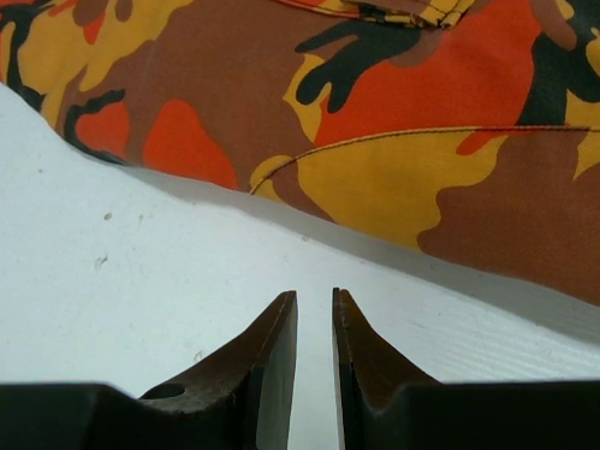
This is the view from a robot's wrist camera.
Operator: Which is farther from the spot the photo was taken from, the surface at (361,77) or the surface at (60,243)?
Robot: the surface at (60,243)
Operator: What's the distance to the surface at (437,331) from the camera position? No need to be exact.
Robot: ~0.21 meters
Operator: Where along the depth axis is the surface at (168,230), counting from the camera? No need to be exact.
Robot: ~0.27 meters
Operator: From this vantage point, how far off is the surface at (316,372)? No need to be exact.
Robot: ~0.22 meters
